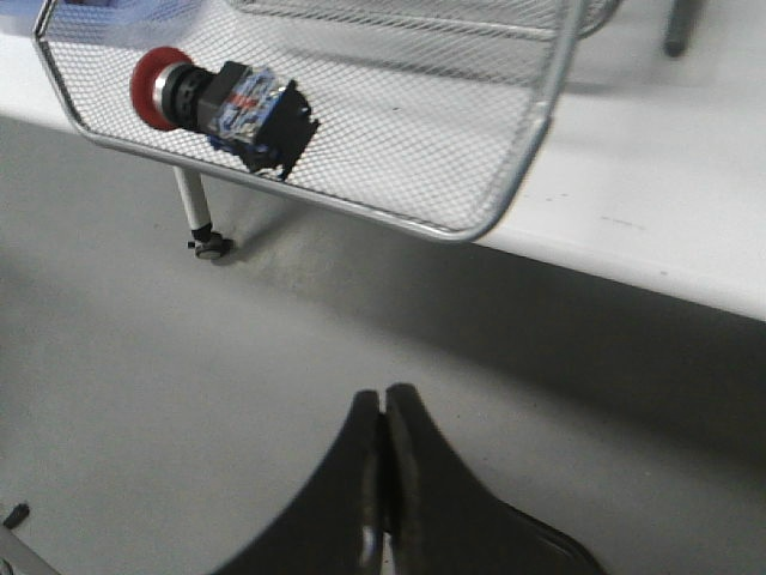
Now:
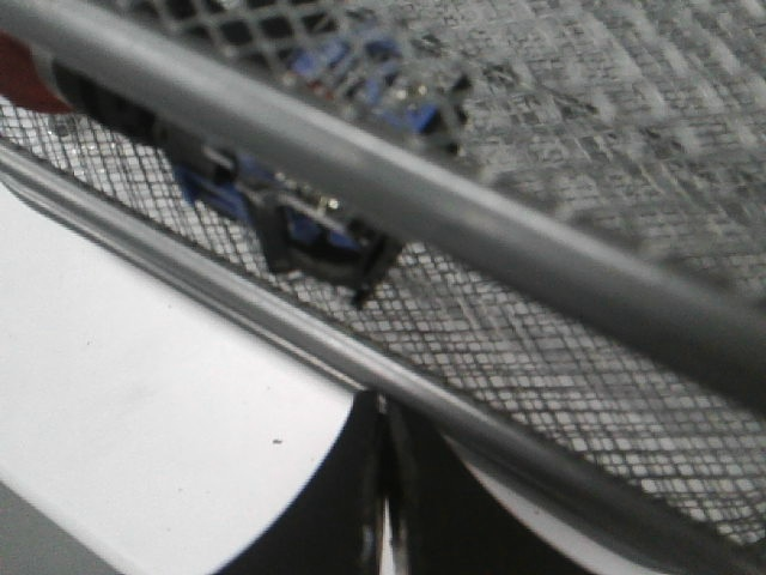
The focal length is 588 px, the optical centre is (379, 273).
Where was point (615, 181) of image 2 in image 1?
out of view
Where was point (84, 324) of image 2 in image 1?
hidden
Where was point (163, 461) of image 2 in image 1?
[341, 138]
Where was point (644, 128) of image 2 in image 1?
out of view
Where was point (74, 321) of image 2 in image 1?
hidden
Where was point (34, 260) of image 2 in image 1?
hidden
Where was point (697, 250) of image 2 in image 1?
out of view
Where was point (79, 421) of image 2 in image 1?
hidden
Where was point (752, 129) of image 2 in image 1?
out of view
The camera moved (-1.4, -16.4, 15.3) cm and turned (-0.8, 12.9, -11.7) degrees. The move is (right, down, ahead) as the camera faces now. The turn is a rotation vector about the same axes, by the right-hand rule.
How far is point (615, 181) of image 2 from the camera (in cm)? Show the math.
Match in image 1: out of view, so can't triangulate
Depth by eye ≈ 21.1 cm
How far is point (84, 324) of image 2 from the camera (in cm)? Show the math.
Match in image 1: hidden, so can't triangulate
Depth by eye ≈ 21.9 cm
